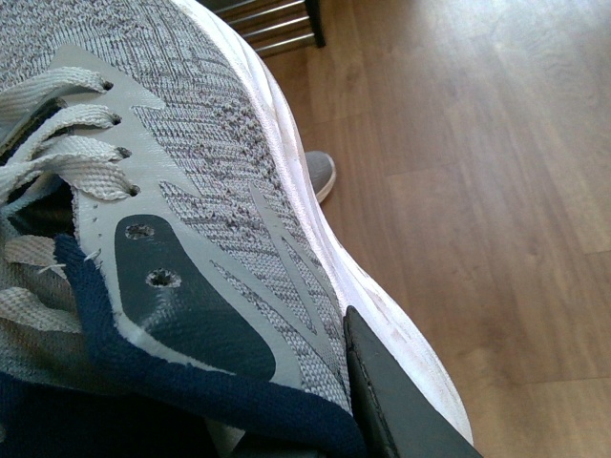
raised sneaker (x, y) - (201, 154)
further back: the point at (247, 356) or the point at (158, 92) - the point at (158, 92)
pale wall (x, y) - not found
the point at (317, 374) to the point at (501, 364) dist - 48 cm
